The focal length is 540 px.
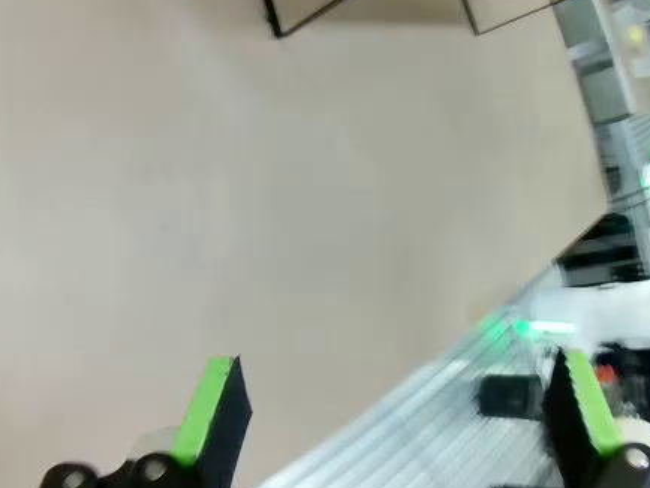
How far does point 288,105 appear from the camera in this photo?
504 mm

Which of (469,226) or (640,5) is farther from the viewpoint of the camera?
(640,5)

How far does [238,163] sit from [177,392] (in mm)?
198

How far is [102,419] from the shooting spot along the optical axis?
1.167ft

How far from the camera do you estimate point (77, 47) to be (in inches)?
14.56

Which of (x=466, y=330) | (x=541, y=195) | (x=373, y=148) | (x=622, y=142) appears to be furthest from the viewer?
(x=622, y=142)

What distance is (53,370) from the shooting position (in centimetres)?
33.7

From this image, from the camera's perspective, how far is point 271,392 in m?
0.457

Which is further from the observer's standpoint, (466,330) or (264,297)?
(466,330)

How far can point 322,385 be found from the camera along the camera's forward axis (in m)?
0.493

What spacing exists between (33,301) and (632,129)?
2.107 metres

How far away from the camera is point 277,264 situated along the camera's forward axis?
0.476 m

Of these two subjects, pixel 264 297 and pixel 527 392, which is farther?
pixel 527 392

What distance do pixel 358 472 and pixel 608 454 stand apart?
2.193ft

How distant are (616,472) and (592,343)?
0.996m

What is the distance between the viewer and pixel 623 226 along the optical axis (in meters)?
2.306

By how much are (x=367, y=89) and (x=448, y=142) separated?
14.9 cm

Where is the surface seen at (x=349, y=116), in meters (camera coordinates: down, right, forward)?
(-0.134, 0.026, 0.557)

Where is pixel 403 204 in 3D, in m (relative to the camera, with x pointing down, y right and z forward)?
(-0.044, 0.087, 0.599)

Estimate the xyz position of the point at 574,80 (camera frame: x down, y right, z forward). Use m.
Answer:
(-0.342, 0.529, 1.031)

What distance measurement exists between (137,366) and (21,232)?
128mm

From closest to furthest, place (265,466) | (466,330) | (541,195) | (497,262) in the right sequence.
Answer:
(265,466) < (466,330) < (497,262) < (541,195)

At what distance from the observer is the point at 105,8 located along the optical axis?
1.267 ft
